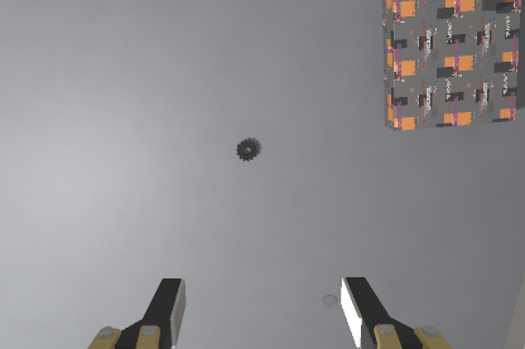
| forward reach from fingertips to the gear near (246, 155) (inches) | 11.7 |
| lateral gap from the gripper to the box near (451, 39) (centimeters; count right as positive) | +21.0 |
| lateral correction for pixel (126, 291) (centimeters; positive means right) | -16.5 |
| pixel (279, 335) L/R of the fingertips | right |
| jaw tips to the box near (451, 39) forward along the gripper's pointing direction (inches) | 10.9 |
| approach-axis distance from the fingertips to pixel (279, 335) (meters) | 0.302 |
